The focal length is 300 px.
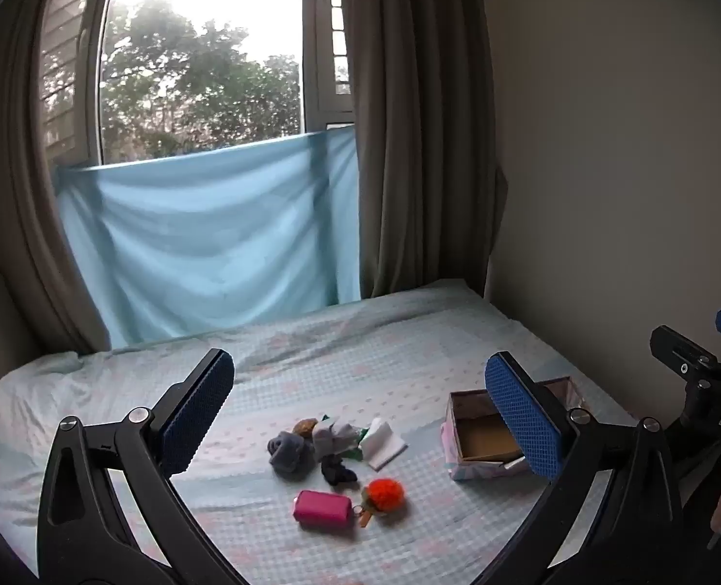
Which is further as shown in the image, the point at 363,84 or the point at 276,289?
the point at 276,289

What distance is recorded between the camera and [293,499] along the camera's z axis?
1.633 ft

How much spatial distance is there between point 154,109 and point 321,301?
3.527 feet

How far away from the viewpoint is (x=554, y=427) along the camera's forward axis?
0.218 feet

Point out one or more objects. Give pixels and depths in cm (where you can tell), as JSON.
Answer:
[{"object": "bed", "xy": [385, 349], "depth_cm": 88.7}, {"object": "window", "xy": [200, 68]}]

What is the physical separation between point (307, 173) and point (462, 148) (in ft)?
1.984

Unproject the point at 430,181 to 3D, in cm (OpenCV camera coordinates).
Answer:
(26.0, -41.0, 103.6)

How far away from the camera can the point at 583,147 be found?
0.638m

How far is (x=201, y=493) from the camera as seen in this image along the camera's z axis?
0.473m

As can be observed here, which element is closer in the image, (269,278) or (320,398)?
(320,398)

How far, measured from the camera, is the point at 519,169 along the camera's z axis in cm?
92.6

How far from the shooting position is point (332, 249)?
1.222m

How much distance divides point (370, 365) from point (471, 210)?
75.7cm

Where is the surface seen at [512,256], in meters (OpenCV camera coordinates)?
(0.602, -0.135, 1.069)

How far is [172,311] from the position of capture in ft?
3.439

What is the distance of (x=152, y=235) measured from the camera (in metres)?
0.905

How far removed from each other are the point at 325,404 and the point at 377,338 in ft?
0.926

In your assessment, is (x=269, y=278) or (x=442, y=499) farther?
(x=269, y=278)
